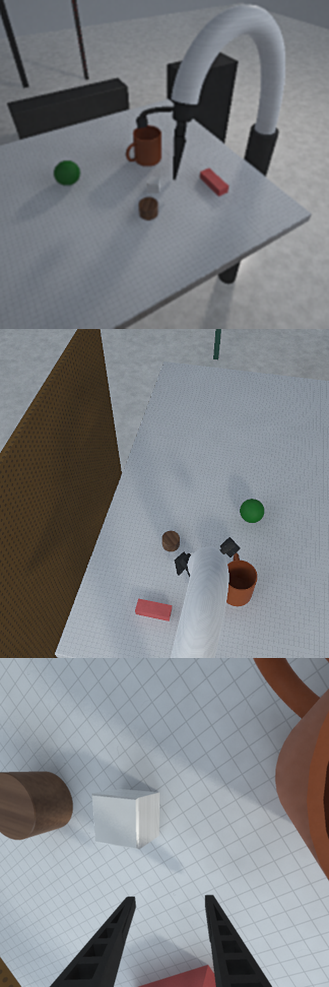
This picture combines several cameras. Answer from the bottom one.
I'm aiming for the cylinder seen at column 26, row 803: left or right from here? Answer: Left, that's it.
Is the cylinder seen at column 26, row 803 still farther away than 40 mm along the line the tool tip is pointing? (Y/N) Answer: N
